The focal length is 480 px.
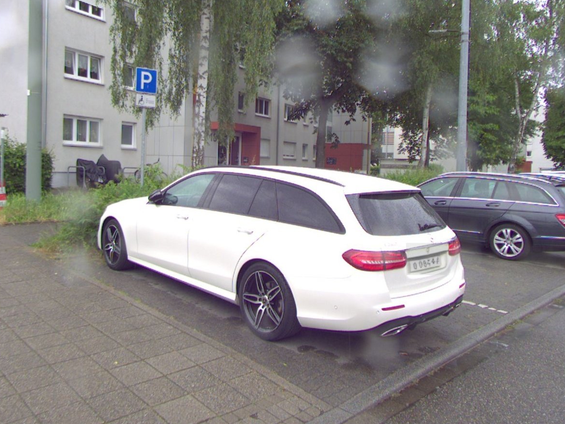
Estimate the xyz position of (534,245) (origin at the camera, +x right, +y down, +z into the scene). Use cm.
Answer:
(426, 52, 871)

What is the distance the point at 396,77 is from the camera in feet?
82.7

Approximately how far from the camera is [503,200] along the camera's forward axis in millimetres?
8930

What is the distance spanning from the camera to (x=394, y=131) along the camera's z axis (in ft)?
211

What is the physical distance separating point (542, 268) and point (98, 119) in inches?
690

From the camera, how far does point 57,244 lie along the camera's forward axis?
22.7 feet

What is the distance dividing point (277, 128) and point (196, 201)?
1137 inches

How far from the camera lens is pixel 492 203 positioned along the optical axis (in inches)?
355

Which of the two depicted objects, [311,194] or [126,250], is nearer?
[311,194]

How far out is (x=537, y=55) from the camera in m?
27.8

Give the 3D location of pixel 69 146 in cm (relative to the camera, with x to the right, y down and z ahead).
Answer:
(-868, -257, 1861)

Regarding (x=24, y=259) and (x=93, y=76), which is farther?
(x=93, y=76)

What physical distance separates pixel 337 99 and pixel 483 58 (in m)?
7.85

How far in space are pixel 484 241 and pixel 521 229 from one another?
0.68 meters

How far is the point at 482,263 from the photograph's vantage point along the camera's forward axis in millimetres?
8115

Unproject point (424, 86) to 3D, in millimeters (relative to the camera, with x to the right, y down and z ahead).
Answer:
(5849, -5038, 20243)

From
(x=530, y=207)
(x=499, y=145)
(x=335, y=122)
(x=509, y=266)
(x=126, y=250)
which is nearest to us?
(x=126, y=250)

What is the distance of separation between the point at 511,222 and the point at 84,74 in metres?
19.1

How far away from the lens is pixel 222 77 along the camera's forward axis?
13.1 metres

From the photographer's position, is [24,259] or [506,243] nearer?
[24,259]

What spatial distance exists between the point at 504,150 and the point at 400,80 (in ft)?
106

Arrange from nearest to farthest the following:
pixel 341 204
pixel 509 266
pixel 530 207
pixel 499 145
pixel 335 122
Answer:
pixel 341 204
pixel 509 266
pixel 530 207
pixel 335 122
pixel 499 145

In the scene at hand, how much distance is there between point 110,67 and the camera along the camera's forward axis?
37.1 ft
